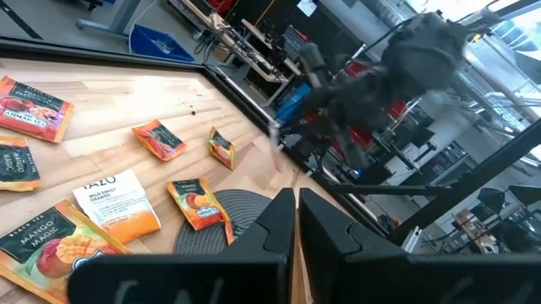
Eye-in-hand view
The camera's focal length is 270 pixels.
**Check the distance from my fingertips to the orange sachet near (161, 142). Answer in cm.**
Something like 34.5 cm.

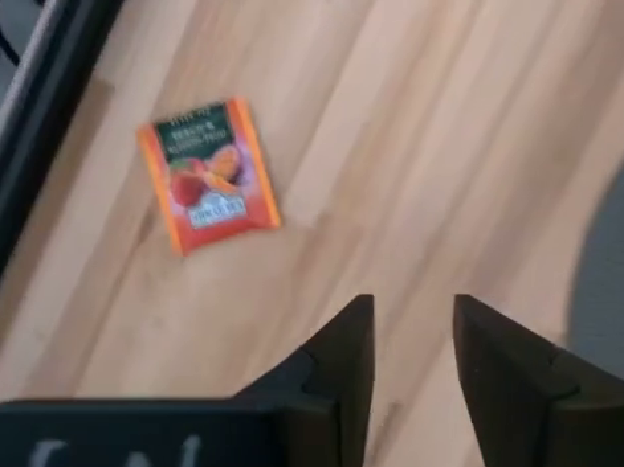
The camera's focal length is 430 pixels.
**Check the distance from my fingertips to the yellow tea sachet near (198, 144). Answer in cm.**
Something like 18.7 cm.

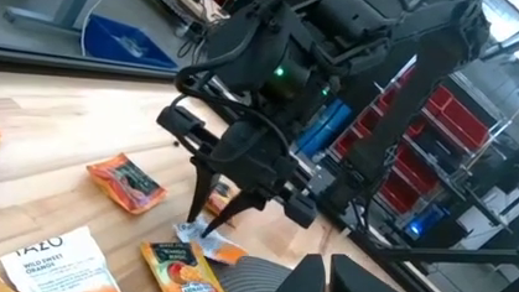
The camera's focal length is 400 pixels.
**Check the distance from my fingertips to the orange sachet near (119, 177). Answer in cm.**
Something like 34.6 cm.

